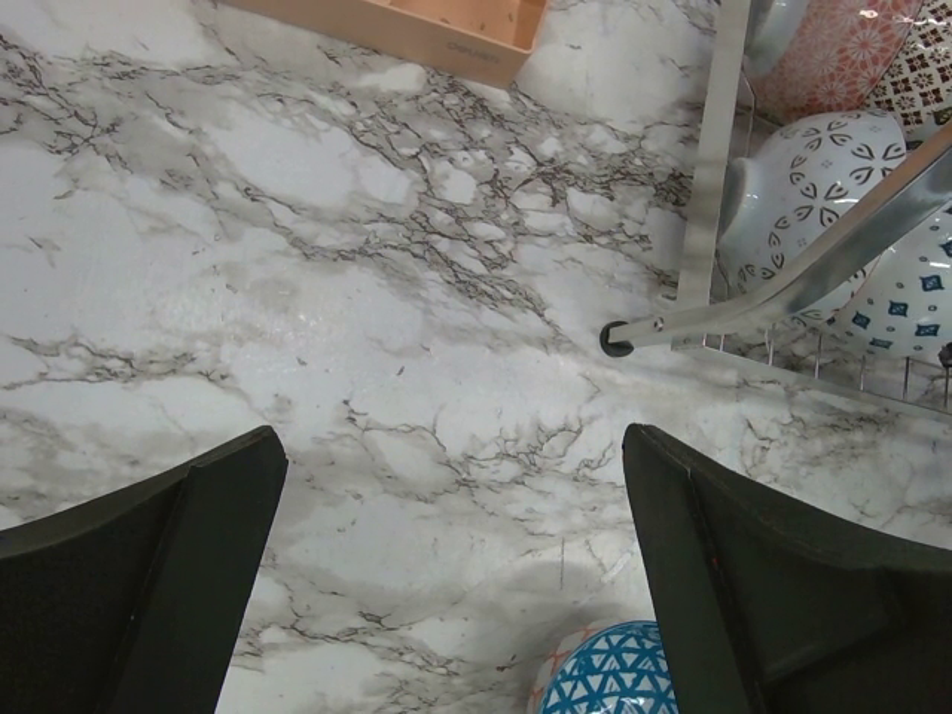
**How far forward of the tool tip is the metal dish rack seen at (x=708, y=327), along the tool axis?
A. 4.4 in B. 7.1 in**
A

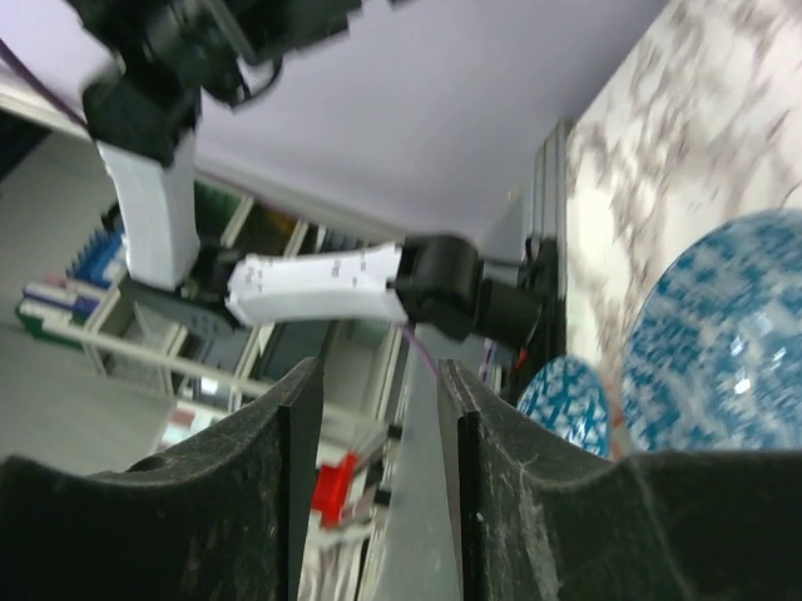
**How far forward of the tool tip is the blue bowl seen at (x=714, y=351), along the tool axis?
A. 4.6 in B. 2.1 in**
B

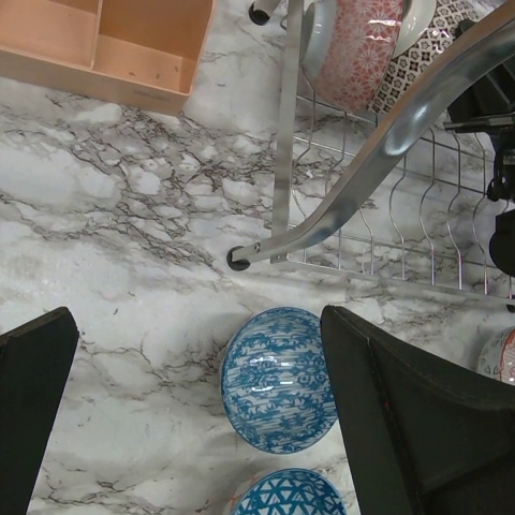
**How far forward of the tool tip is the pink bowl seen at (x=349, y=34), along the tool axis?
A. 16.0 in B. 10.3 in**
B

